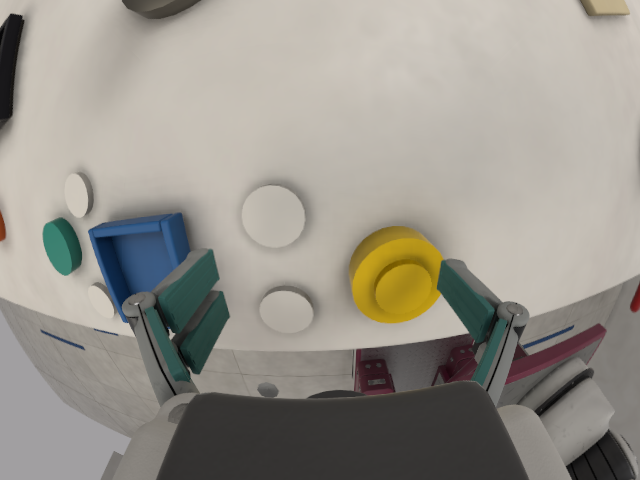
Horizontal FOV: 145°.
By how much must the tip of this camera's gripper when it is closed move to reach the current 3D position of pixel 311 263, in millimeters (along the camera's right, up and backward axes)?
(-12, 4, -58)

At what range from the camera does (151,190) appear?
0.168m

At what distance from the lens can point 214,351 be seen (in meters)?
1.236

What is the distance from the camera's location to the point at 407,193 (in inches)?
6.66

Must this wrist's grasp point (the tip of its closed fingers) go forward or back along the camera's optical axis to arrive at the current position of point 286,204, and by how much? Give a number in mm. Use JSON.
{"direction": "forward", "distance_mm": 34}

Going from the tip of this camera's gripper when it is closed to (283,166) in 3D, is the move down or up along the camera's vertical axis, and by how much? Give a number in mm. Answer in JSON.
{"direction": "up", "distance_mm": 71}

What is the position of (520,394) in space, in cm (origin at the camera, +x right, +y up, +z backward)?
(29.3, -22.6, -23.7)

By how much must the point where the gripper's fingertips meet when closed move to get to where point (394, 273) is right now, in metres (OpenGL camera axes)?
(0.042, 0.000, -0.025)

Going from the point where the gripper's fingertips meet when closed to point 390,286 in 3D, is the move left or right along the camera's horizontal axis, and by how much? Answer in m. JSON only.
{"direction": "right", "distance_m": 0.041}

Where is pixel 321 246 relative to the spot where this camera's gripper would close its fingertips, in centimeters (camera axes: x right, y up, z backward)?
(-0.4, 1.7, -5.3)

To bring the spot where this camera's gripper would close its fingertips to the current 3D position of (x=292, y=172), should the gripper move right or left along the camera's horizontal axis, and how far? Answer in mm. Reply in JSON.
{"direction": "left", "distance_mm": 24}

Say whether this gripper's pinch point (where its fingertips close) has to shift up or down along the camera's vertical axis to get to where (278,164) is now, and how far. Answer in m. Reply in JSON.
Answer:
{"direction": "up", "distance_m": 0.072}

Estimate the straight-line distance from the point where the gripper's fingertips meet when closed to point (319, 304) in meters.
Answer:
0.079

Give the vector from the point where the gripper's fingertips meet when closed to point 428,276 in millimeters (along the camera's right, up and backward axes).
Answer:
(67, -2, -26)

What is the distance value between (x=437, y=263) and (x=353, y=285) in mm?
61

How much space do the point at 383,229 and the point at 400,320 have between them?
0.071 meters

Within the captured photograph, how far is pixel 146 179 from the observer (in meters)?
0.164

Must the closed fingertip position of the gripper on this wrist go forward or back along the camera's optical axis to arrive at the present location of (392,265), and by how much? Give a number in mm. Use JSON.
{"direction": "forward", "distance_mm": 27}

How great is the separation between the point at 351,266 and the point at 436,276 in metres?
0.062

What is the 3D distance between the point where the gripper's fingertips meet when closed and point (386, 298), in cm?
5.4
